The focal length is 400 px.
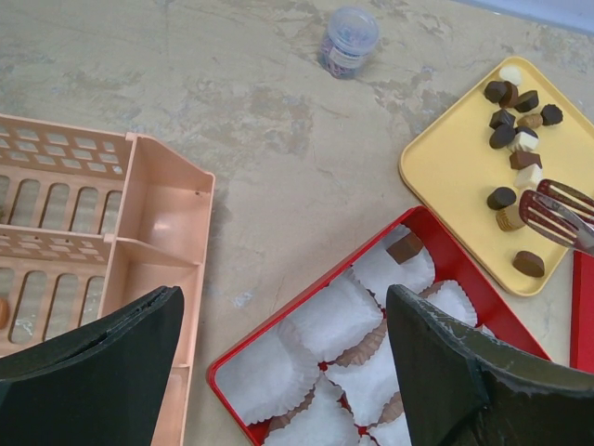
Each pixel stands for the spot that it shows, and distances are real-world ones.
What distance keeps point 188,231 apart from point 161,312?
25.5 cm

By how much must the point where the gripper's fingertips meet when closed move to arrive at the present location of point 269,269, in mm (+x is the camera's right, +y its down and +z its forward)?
(-21, 18, 234)

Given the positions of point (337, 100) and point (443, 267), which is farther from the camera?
point (337, 100)

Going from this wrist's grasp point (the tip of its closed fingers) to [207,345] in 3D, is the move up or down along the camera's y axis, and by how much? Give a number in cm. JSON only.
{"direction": "down", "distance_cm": 7.9}

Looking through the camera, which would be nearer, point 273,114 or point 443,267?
point 443,267

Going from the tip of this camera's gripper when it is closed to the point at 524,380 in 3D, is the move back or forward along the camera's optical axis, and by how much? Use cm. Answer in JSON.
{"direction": "back", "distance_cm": 8.6}

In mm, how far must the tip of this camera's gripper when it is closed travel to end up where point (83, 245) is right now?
206

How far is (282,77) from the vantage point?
18.15 inches

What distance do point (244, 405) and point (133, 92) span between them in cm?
32.0

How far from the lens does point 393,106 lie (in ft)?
1.601

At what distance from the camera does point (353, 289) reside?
38.2 cm

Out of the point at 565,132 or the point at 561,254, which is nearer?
the point at 561,254

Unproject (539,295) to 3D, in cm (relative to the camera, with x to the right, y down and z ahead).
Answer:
(27.9, 8.4, 44.9)

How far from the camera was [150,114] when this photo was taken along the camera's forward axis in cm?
40.5

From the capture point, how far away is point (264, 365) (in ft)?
1.136

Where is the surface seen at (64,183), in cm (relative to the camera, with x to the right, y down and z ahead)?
(-20.8, -3.5, 35.8)

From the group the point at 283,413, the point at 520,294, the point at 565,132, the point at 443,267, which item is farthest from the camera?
the point at 565,132

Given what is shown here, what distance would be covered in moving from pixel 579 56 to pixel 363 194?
0.478 m

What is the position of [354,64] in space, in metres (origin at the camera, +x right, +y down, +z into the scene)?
(0.066, -0.182, 0.459)

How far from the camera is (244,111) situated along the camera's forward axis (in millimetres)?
433

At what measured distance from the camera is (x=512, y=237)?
464 millimetres

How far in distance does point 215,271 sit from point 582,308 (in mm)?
422

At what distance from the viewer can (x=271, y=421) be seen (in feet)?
1.045

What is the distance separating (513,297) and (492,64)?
334 millimetres

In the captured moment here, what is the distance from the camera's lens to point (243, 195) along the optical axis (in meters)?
0.400

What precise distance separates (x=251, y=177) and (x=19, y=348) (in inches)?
9.58

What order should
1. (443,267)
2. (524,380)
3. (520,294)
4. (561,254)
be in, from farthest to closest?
(561,254) → (520,294) → (443,267) → (524,380)
